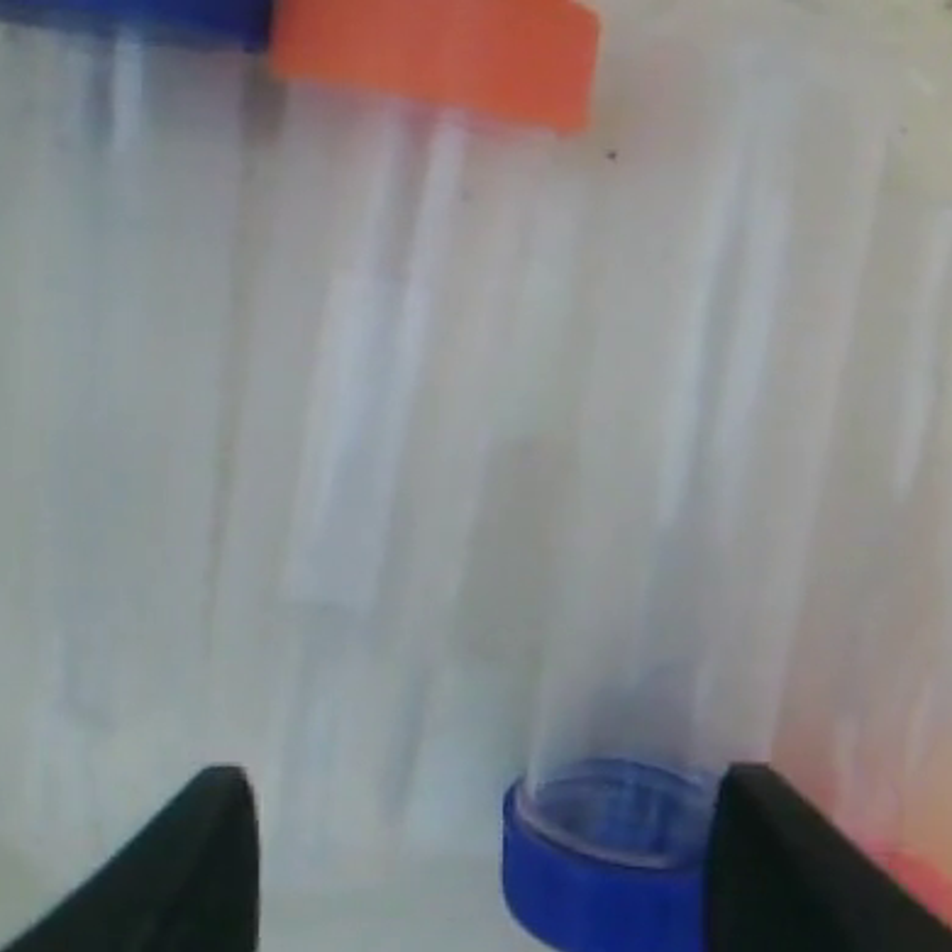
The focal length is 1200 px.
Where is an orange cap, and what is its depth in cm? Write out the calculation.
Location: (438, 54)
Opposite edges: (272, 67), (594, 67)
Size in the image = 594 - 272 = 322 px
Physical size: about 3.5 cm
Distance from the camera = focal length * physical size / size in the image = 1200 * 3.5 / 322 = 13.0 cm
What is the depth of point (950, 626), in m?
0.16
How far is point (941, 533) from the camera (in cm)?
15.7
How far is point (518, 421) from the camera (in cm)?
15.4
